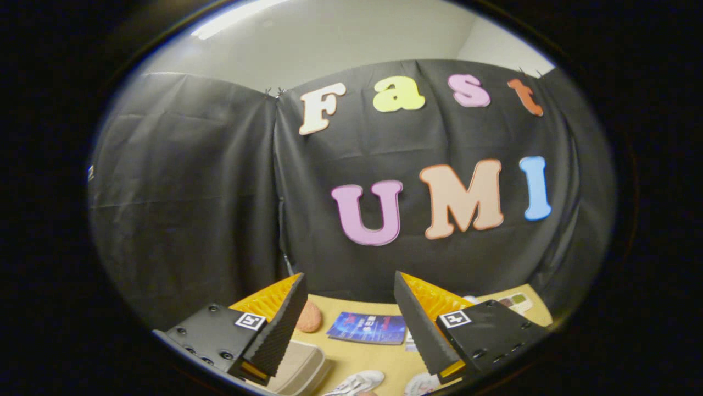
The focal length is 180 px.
In the comparison between point <306, 211> and the glossy blue booklet at <368, 328>, the closer to the camera is the glossy blue booklet at <368, 328>.
In the comparison between point <386, 274> and the bumpy pinkish ball at <308, 317>, the closer to the camera is the bumpy pinkish ball at <308, 317>.
In the comparison between point <345, 335> and point <364, 216>, the closer to the camera is point <345, 335>.
In the comparison between point <332, 326> and point <395, 133>, the closer to the camera is point <332, 326>.
The actual distance between the glossy blue booklet at <368, 328> and the bumpy pinkish ball at <308, 317> is close to 20.5 centimeters.
Judging by eye, point <496, 269> is 55.8 centimeters from the camera.
